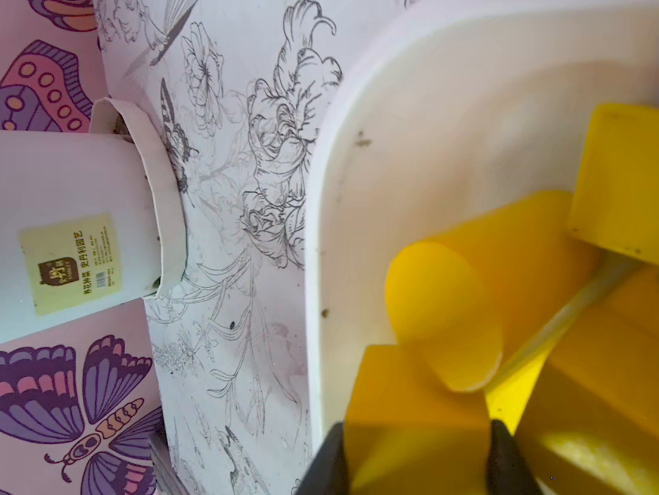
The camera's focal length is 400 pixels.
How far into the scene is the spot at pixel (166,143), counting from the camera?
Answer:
344 millimetres.
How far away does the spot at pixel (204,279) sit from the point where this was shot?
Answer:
352 millimetres.
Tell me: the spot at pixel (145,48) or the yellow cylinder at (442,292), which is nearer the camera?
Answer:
The yellow cylinder at (442,292).
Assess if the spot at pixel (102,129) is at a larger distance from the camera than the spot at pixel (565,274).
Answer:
Yes.
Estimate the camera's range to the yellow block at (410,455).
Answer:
85 millimetres.
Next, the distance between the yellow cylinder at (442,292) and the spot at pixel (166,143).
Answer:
316 millimetres.
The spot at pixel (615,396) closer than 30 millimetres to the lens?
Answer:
No.
